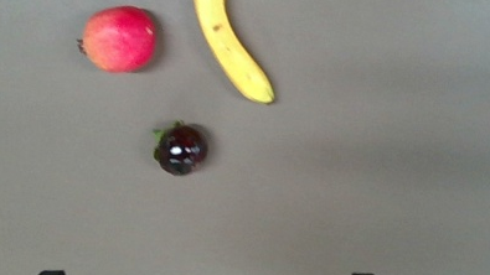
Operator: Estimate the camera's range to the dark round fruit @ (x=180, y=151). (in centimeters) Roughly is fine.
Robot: About 55cm from the camera.
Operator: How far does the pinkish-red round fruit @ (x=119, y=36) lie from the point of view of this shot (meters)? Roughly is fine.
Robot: About 0.51m from the camera.
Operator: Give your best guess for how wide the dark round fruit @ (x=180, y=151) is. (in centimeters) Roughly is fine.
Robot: About 6cm across.
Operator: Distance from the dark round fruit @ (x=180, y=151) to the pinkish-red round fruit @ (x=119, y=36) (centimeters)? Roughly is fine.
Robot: Best guess: 15cm.
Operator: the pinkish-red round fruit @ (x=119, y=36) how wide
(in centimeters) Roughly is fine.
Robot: Maybe 8cm.
